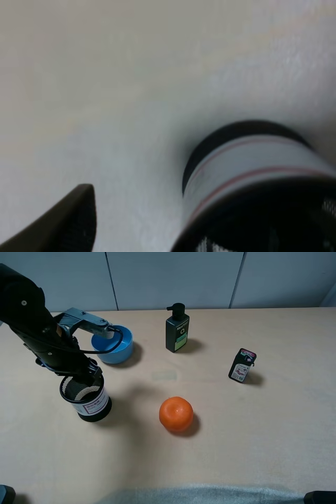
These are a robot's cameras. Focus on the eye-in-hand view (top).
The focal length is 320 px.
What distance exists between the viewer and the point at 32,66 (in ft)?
0.626

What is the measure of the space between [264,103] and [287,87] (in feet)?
0.048

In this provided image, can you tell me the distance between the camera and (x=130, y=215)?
20.6cm

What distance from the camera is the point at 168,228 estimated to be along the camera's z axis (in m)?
0.205

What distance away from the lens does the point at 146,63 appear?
18.4 centimetres

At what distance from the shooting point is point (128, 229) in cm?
20.8

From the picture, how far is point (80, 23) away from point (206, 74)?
0.077 m

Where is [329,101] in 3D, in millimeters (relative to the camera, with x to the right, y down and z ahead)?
(89, -13, 178)

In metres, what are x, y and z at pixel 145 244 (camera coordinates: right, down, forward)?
(-0.015, 0.078, 0.209)

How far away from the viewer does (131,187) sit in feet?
0.662

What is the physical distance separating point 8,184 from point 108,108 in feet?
0.281

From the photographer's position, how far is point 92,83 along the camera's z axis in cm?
19.0

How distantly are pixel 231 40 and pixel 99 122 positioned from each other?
0.090 m

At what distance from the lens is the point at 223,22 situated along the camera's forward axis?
0.573 ft

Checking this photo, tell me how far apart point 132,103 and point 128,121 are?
11mm

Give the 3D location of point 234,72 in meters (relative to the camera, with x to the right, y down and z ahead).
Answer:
(0.038, -0.029, 0.180)

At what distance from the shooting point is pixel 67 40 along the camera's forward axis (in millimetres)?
185
